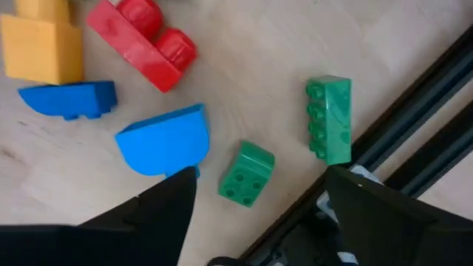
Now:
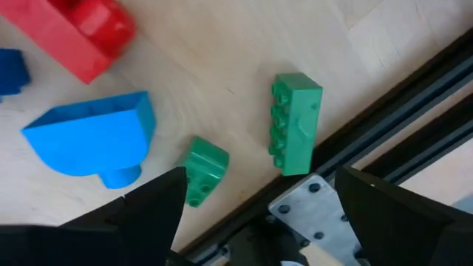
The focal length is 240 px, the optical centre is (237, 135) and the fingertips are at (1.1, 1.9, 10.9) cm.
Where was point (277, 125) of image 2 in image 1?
[315, 119]
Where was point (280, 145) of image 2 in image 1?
[320, 136]
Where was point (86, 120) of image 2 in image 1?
[161, 125]
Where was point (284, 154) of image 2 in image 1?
[325, 145]
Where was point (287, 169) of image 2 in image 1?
[329, 159]
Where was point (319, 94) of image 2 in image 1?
[349, 83]
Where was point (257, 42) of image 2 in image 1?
[289, 53]
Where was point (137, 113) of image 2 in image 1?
[200, 114]
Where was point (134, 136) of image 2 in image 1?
[198, 134]
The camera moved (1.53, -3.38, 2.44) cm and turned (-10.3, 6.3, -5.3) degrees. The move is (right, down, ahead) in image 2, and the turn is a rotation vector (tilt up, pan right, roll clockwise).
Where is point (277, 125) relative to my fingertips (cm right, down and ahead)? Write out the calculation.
Match in image 1: (315, 119)
Lens distortion: small
With the camera's turn undone = (315, 119) rotated by (10.3, -6.3, 5.3) degrees = (291, 82)
Parallax in y = 82 - 125 = -43 px
Pixels from centre = 82 - 135 = -53 px
Depth = (focal length * move down - pixels from centre * move ahead) / parallax = (240 * (-3.38) - (-53) * 2.44) / (-43) = (-811.2 - (-129.32)) / (-43) = -681.88 / (-43) = 15.9 cm
Right of the camera = (x - centre x) * depth / focal length = (277 - 237) * 15.9 / 240 = 2.6 cm
Down from the camera = (y - centre y) * depth / focal length = (125 - 135) * 15.9 / 240 = -0.7 cm
Offset = (right, down, depth) - fingertips = (2.6, -0.7, 15.9) - (1.1, 1.9, 10.9) = (1.5, -2.6, 5.0) cm
Between the fingers? no
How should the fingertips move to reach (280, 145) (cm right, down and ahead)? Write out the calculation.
Match in image 1: (320, 136)
Lens distortion: small
With the camera's turn undone = (320, 136) rotated by (10.3, -6.3, 5.3) degrees = (294, 99)
Parallax in y = 99 - 145 = -46 px
Pixels from centre = 99 - 135 = -36 px
Depth = (focal length * move down - pixels from centre * move ahead) / parallax = (240 * (-3.38) - (-36) * 2.44) / (-46) = (-811.2 - (-87.84)) / (-46) = -723.36 / (-46) = 15.7 cm
Right of the camera = (x - centre x) * depth / focal length = (280 - 237) * 15.7 / 240 = 2.8 cm
Down from the camera = (y - centre y) * depth / focal length = (145 - 135) * 15.7 / 240 = 0.7 cm
Offset = (right, down, depth) - fingertips = (2.8, 0.7, 15.7) - (1.1, 1.9, 10.9) = (1.7, -1.2, 4.8) cm
Between the fingers? no
